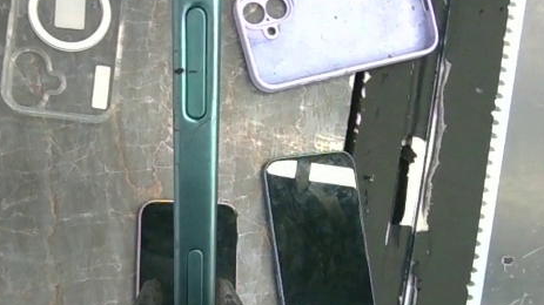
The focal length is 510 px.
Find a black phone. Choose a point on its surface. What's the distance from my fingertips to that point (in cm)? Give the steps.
Where the fingertips would meet: at (190, 291), depth ≈ 14.9 cm
Black phone: at (311, 188), depth ≈ 37.1 cm
Ahead = object depth − fingertip depth = 37.1 − 14.9 = 22.2 cm
Right of the fingertips ≈ 8.6 cm
Down from the fingertips ≈ -4.8 cm
Distance = √(ahead² + right² + down²) = √(22.2² + 8.6² + (-4.8)²) = 24.3 cm
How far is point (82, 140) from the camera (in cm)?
35.3
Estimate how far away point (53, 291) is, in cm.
34.9
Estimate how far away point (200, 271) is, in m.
0.093
